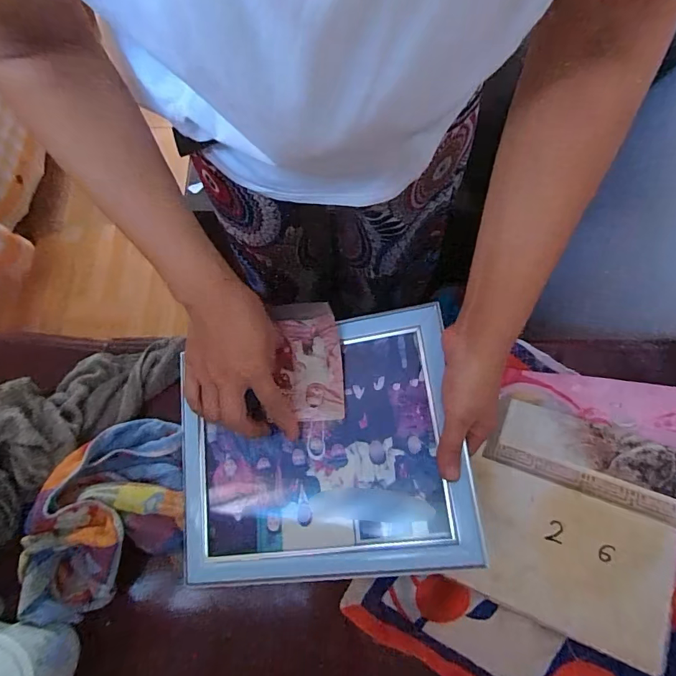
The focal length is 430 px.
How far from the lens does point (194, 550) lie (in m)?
0.437

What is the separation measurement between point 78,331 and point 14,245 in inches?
11.09

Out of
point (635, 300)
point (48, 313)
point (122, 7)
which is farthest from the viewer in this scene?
point (48, 313)

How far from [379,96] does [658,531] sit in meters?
0.444

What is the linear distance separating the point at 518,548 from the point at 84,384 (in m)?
0.505

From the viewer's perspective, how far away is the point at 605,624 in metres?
0.371

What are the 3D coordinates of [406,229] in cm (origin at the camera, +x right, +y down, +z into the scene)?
(9.1, -14.6, 57.7)

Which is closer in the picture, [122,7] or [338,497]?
[122,7]

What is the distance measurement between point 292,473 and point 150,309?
982mm

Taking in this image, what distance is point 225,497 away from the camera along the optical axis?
1.479ft

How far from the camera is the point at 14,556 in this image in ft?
1.445

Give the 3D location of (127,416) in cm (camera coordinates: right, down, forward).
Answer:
(-23.8, 8.9, 48.7)

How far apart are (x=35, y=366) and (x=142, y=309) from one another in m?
0.385

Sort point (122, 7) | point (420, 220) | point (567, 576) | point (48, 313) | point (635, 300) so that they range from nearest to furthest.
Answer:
point (122, 7) → point (567, 576) → point (420, 220) → point (635, 300) → point (48, 313)

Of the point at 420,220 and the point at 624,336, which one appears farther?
the point at 624,336

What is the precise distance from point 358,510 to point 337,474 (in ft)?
0.127

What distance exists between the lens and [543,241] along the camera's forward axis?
327 mm

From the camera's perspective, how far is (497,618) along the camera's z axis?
1.330 ft

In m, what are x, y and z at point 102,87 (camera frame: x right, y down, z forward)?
(-0.182, -0.193, 0.332)

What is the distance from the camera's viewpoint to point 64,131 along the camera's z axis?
1.044 ft

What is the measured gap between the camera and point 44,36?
29.7 centimetres

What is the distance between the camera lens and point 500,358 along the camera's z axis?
1.188 feet

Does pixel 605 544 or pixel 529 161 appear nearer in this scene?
pixel 529 161
